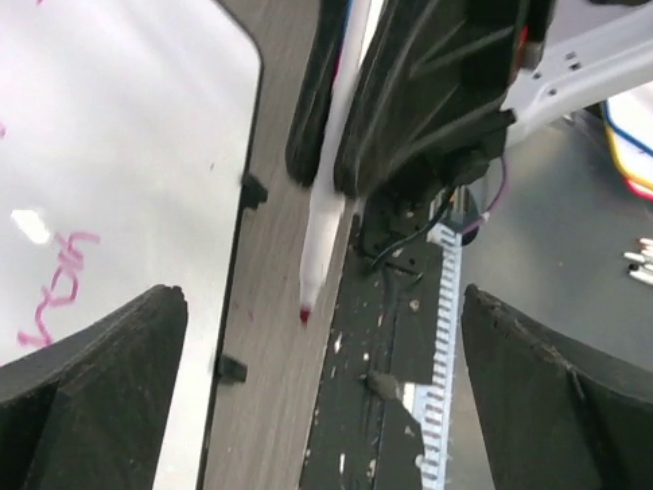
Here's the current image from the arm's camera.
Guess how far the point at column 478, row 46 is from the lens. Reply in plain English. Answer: From the lens, the point at column 478, row 46 is about 6.2 in away.
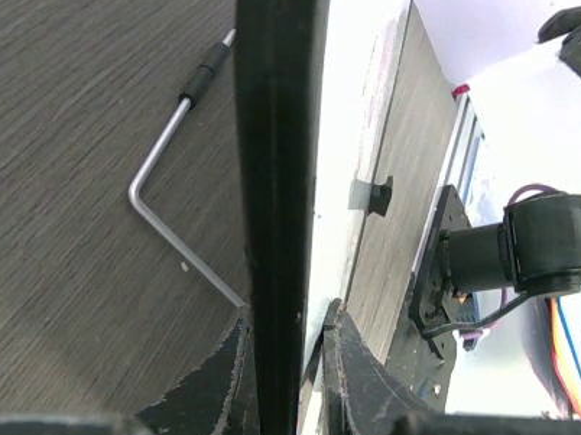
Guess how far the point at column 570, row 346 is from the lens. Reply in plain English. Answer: From the lens, the point at column 570, row 346 is about 34.8 in away.
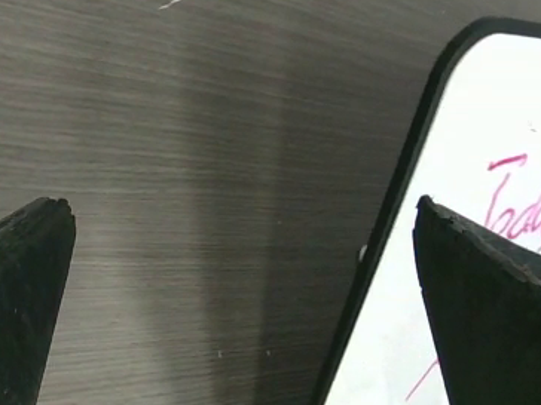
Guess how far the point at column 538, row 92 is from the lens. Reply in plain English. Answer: From the lens, the point at column 538, row 92 is about 8.9 in away.
